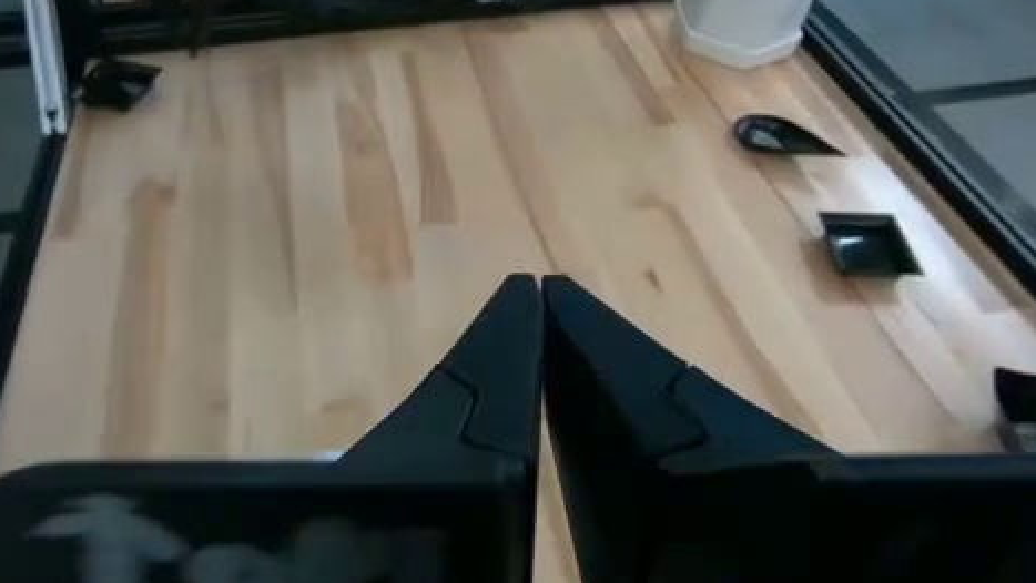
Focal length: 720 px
In the real world, how wide is the small square black plate seen at (868,242) (centimeters)? Round it. Return JSON.
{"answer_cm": 6}
Work out how far the small square black plate seen at (868,242) is from the camera's viewpoint. Use centimeters. Round it. Return JSON.
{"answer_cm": 56}
I'd like the distance from the camera to the glossy black teardrop-shaped mini plate seen at (768,136). Use centimeters. Round it. Return JSON.
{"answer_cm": 64}
